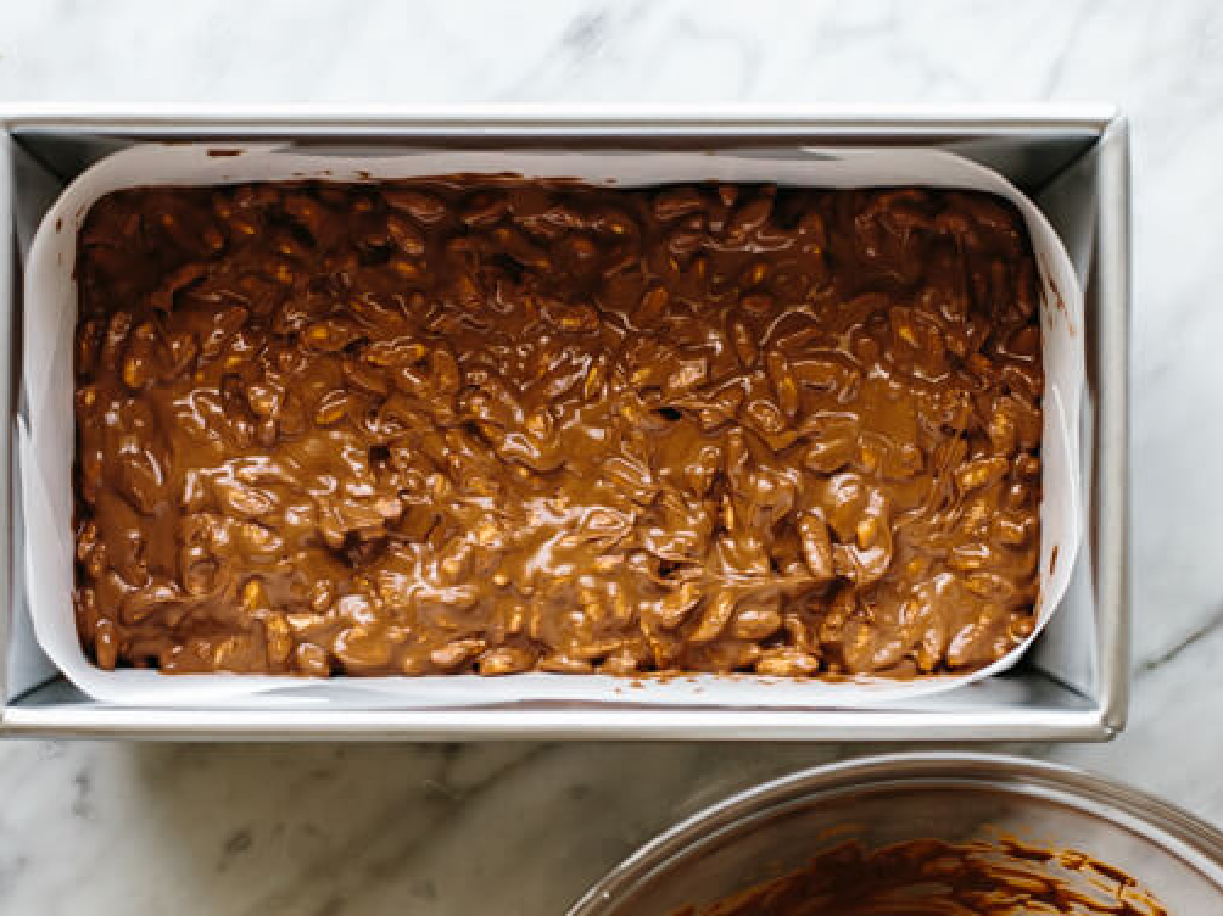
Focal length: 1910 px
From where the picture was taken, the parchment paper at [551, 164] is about 40.0 cm away.
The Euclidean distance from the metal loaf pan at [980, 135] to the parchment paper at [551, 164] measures 8.8 cm.
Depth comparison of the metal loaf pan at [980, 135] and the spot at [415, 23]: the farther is the spot at [415, 23].
